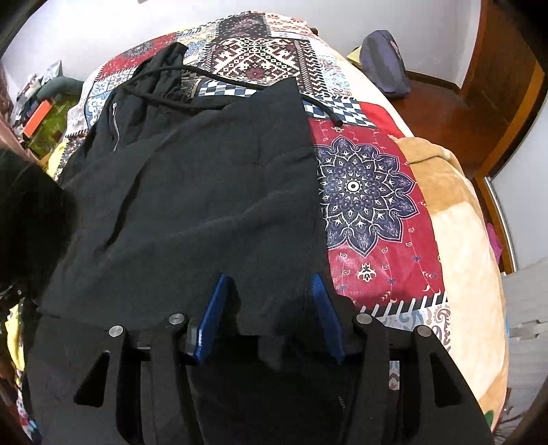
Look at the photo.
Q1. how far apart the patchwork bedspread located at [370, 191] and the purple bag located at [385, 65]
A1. 122.1 cm

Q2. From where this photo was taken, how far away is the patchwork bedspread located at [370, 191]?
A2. 16.7 cm

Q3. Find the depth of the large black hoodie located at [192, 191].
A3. 16.5 cm

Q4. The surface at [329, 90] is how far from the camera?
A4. 28.6 cm

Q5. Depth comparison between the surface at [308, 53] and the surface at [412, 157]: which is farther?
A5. the surface at [308, 53]

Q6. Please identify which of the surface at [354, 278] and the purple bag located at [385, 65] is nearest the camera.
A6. the surface at [354, 278]

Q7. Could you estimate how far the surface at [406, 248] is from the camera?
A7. 13.9 cm

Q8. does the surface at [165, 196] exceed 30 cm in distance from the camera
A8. no

